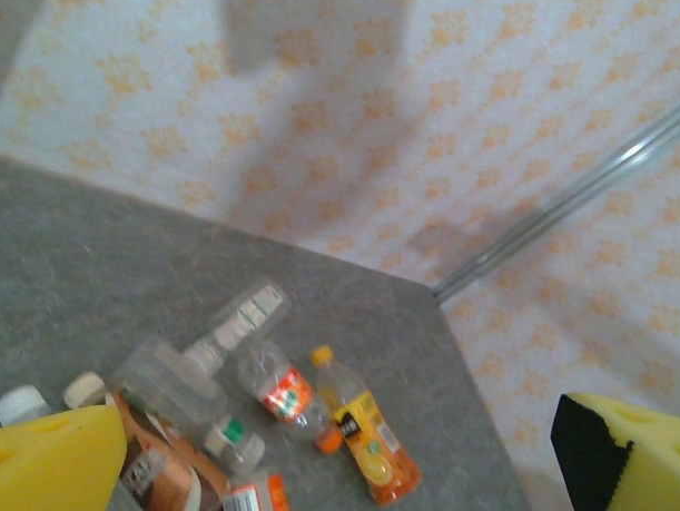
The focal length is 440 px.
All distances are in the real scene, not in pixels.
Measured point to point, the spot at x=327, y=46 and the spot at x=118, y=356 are 41 cm apart.
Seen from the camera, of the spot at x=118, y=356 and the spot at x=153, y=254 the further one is the spot at x=153, y=254.
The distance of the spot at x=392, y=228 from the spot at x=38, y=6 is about 59 cm.
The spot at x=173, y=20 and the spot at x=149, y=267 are 28 cm apart.
